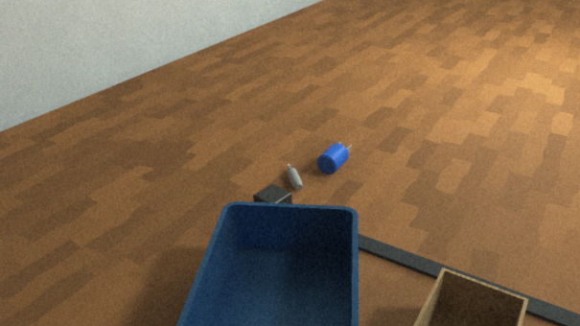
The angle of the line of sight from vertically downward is 58°.
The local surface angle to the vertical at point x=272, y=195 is 90°.
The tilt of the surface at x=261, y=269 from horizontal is 0°.
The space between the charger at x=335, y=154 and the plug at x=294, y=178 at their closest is 2 cm.
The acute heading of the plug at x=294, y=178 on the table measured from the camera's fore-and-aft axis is 13°.
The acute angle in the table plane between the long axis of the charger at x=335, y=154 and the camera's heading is 33°.
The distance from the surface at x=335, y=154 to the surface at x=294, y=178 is 5 cm.
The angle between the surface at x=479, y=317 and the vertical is 0°.
